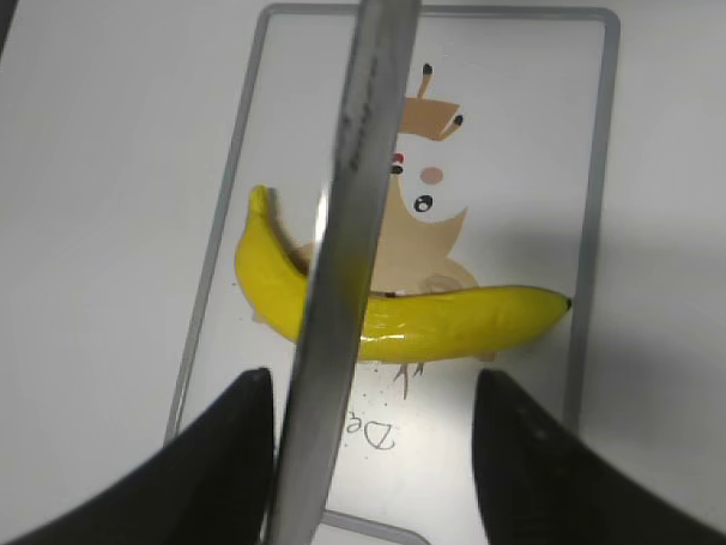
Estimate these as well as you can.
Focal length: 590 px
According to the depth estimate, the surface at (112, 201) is 0.396 metres from the camera.
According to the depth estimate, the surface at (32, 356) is 0.392 metres from the camera.
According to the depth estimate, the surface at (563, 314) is 0.293 metres from the camera.
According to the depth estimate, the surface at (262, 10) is 0.386 metres from the camera.
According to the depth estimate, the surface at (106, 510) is 0.071 metres from the camera.
